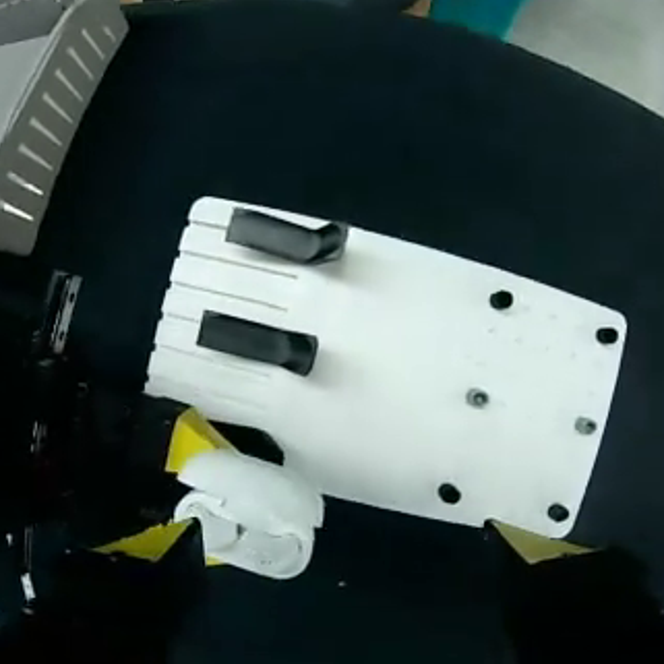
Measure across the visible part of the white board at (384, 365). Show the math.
True size ≈ 15.8 cm
Edges: (348, 498), (417, 246)
Size in pixels = sqrt((417 - 348)^2 + (498 - 246)^2) = 261 px
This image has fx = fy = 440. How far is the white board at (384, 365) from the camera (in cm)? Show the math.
Distance = focal length * true size / size in pixels = 440 * 15.8 / 261 = 26.6 cm
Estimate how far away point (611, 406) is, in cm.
26.3
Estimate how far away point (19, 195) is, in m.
0.225
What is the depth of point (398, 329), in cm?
25.4
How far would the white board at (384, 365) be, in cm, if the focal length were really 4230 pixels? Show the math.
Distance = focal length * true size / size in pixels = 4230 * 15.8 / 261 = 256.1 cm
